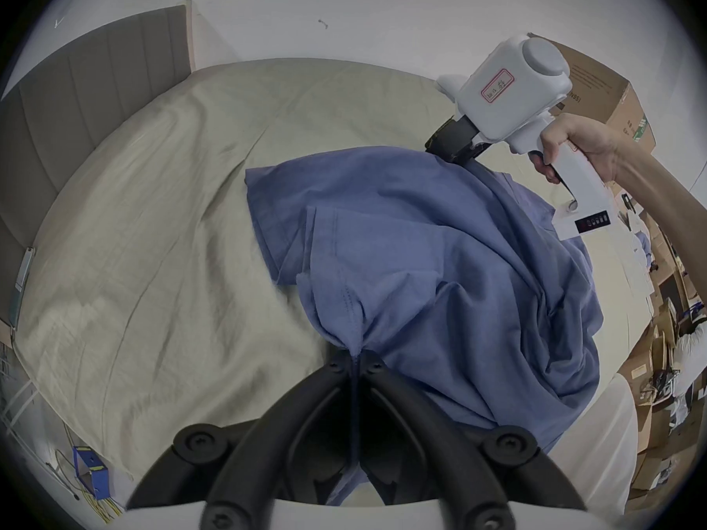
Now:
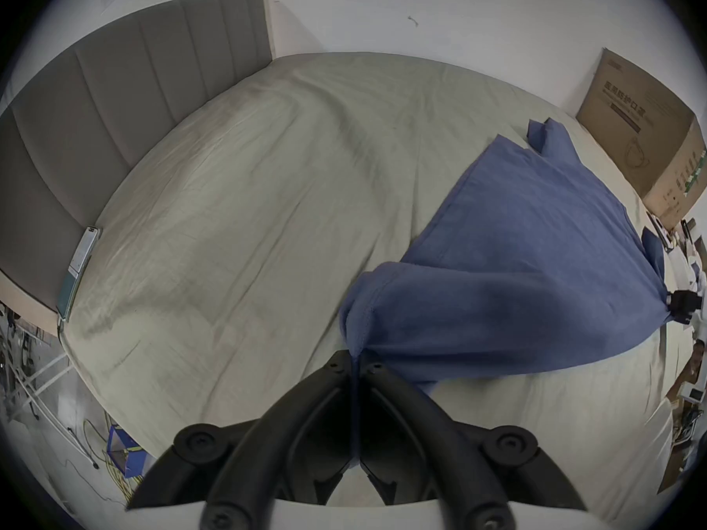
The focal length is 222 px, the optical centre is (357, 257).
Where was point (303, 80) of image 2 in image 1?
[198, 94]
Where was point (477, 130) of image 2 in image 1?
[336, 119]
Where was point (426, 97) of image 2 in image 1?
[298, 96]
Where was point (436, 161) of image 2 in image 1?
[266, 155]
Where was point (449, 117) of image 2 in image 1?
[310, 111]
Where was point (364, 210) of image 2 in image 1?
[182, 210]
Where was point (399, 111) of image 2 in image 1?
[259, 114]
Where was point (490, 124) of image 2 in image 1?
[359, 111]
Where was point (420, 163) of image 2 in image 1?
[249, 160]
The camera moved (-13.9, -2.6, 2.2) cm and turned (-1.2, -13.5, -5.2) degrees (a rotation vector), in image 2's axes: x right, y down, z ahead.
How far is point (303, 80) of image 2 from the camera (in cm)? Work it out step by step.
In image 1: (198, 94)
Lens distortion: too large to triangulate
Estimated depth ~ 41.4 cm
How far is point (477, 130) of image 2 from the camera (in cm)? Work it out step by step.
In image 1: (336, 119)
Lens distortion: too large to triangulate
Estimated depth ~ 29.9 cm
